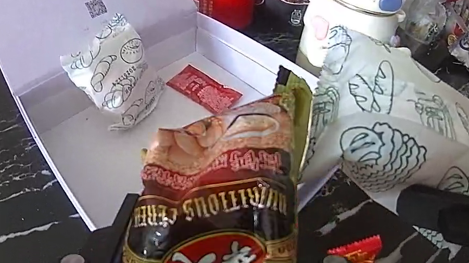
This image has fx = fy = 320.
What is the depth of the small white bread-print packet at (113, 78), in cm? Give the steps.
Physical size ≈ 6.3 cm
Edge pixels: (89, 98), (145, 54)
Size in pixels = √((145 − 89)² + (98 − 54)²) = 71 px
Distance from the camera = focal length × physical size ÷ size in pixels = 320 × 6.3 ÷ 71 = 28.4 cm
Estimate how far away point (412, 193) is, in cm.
10.0
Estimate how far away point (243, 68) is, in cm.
34.5
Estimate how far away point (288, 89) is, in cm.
11.8
